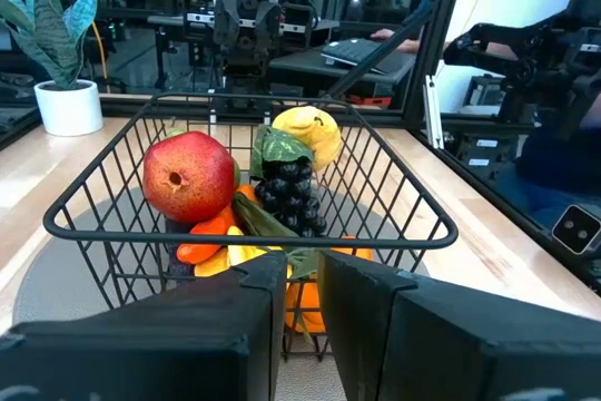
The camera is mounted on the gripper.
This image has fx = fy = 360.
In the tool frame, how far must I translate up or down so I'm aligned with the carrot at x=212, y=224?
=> You'd move 0.062 m down.
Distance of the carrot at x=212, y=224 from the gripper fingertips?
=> Something like 0.197 m.
